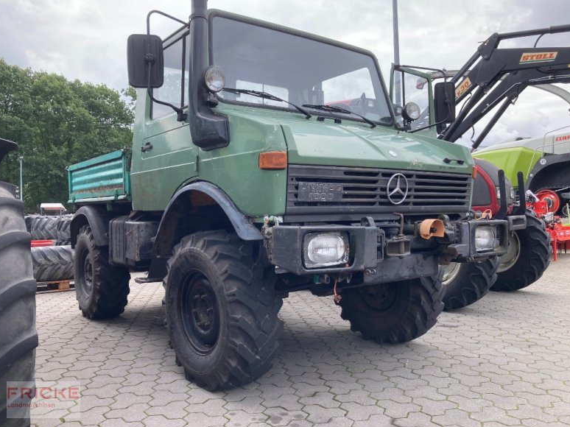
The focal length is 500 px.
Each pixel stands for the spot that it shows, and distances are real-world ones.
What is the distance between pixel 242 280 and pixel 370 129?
1.74m

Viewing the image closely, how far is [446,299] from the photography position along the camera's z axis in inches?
232

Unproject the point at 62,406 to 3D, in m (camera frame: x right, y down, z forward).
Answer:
(-1.42, 1.23, 3.18)

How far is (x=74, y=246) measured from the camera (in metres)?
6.24

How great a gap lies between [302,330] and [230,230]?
1.96m

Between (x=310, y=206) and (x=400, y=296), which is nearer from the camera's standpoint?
(x=310, y=206)

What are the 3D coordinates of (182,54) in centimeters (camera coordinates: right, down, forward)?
(-82, -127, 399)

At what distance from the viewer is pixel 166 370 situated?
387cm

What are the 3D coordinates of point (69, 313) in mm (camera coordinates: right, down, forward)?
(-2656, 1240, 6133)

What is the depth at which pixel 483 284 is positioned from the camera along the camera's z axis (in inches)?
222

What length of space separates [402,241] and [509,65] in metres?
7.46

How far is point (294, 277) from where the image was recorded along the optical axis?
3.50 m

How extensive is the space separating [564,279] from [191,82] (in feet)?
24.2

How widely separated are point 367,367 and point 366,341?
2.42 ft

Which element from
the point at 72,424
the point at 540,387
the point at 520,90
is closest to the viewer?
the point at 72,424

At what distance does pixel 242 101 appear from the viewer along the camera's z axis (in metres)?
3.66

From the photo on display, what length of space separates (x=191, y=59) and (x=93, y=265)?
2.85m

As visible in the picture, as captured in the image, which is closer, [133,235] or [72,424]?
[72,424]

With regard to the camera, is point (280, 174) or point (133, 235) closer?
point (280, 174)

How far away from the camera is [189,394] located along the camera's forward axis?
3350 mm

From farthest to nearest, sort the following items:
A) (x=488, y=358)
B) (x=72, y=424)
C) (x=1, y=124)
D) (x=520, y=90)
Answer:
(x=1, y=124) > (x=520, y=90) > (x=488, y=358) > (x=72, y=424)

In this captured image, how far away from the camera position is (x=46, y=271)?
25.5 feet

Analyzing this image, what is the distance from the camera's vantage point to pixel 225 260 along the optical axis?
321cm
